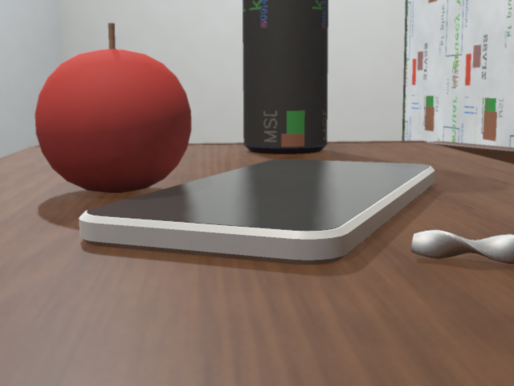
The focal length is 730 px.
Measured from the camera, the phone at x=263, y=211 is 197 millimetres away.
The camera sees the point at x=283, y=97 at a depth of 432 millimetres.
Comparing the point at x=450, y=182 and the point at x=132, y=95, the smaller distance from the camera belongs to the point at x=132, y=95.
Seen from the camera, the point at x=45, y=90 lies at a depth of 270 millimetres.
